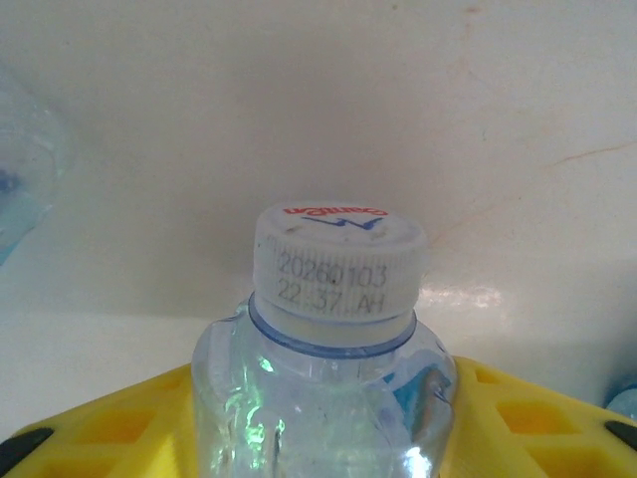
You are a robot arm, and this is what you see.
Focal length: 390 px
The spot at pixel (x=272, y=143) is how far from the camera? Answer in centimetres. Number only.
9.3
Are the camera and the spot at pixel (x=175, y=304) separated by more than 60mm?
Yes.
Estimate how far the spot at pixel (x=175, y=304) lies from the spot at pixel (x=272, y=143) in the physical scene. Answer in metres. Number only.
0.051
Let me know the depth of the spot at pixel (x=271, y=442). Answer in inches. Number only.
2.8
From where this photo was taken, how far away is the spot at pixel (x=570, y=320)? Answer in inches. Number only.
4.7
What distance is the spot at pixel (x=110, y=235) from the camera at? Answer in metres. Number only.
0.098
